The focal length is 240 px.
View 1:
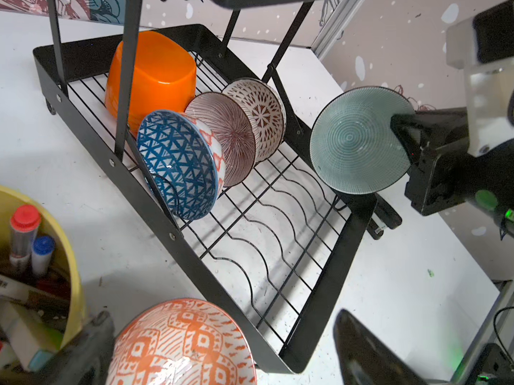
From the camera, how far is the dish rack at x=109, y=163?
The dish rack at x=109, y=163 sits about 24.1 cm away.
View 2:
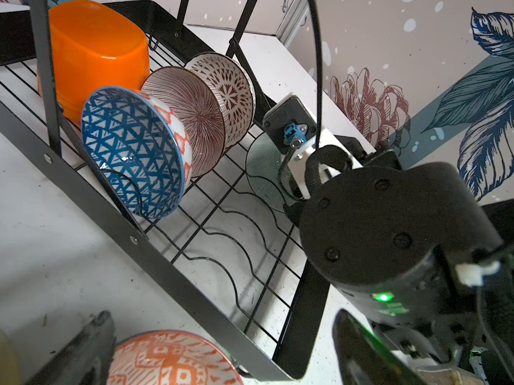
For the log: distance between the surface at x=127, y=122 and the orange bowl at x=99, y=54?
Just about 6.1 cm.
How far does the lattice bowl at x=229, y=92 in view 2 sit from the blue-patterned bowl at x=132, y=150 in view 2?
I'd say 13.1 cm.
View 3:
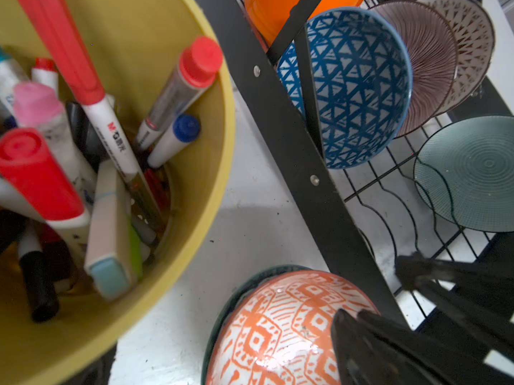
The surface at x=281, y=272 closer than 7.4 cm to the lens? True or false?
false
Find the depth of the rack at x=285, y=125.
The rack at x=285, y=125 sits about 19.5 cm away.
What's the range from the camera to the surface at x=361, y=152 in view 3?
The camera is 21.5 cm from the surface at x=361, y=152 in view 3.
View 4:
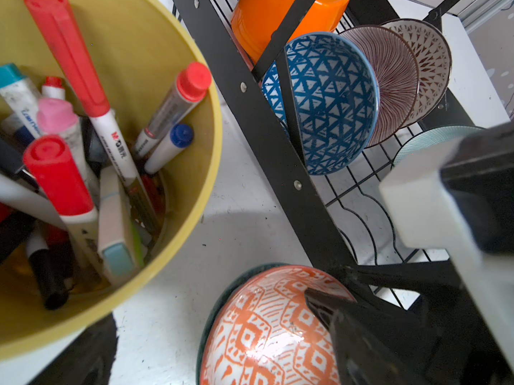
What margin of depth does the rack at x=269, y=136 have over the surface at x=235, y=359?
by 6.1 cm
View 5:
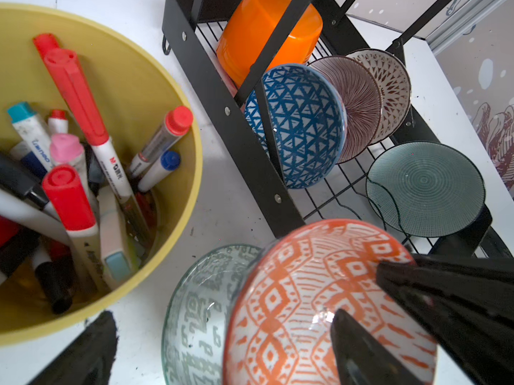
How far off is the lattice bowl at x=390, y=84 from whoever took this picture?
It's roughly 30.8 cm from the lens.
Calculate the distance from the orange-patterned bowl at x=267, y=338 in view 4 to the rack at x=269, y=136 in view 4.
It comes to 14.3 cm.
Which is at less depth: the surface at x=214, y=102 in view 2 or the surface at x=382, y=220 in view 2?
Going with the surface at x=382, y=220 in view 2.
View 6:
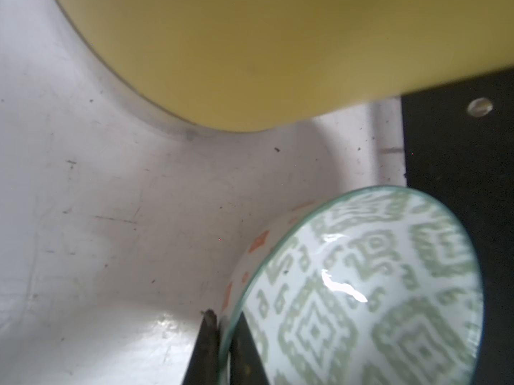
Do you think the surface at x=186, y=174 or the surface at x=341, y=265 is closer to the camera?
The surface at x=186, y=174, it seems.
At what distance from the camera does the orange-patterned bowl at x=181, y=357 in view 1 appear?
Looks like 20.9 cm.
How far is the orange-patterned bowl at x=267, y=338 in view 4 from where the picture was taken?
Close to 16.7 cm.
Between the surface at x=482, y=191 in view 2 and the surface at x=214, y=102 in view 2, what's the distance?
The distance is about 63.6 cm.
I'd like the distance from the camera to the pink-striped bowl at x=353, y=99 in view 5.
Estimated at 28.3 cm.
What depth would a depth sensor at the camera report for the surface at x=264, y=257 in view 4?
Somewhere near 24.2 cm.
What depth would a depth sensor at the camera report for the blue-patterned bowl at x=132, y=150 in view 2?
The blue-patterned bowl at x=132, y=150 in view 2 sits about 24.5 cm away.
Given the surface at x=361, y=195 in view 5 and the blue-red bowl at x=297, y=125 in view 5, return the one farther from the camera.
The surface at x=361, y=195 in view 5 is the more distant one.
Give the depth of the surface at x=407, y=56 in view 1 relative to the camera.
Around 64.9 cm.
